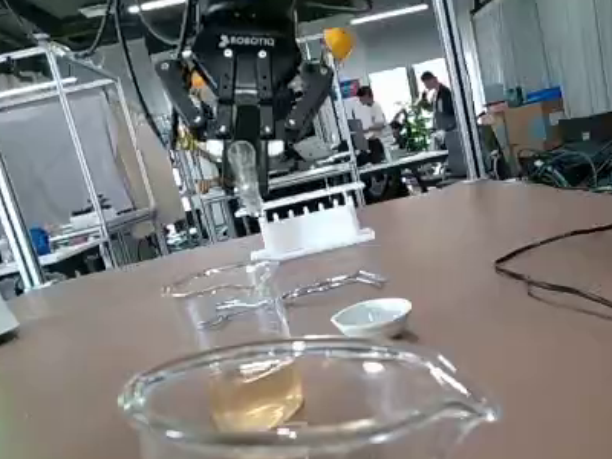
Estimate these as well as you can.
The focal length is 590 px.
1. For this image, is the camera closer to the surface at (x=502, y=257) or not, when compared with the surface at (x=319, y=383)?
no
2. Estimate how far from the lens the surface at (x=341, y=374) is. A rough figure will do. Don't use digits.
eighteen centimetres
3. The surface at (x=556, y=354) and the surface at (x=507, y=196): which is further from the camera?
the surface at (x=507, y=196)
4. What's the camera depth reading for the surface at (x=214, y=332)? A rough figure will do. Don't use digits.
thirty-seven centimetres
5. Now find how far the surface at (x=556, y=354) is from the surface at (x=507, y=196). A rough figure will do. Don't use digits.
seventy-nine centimetres
6. Give the 3D distance separating the surface at (x=363, y=436) and the surface at (x=319, y=383). A rough figure will do. Don't use digits.
six centimetres
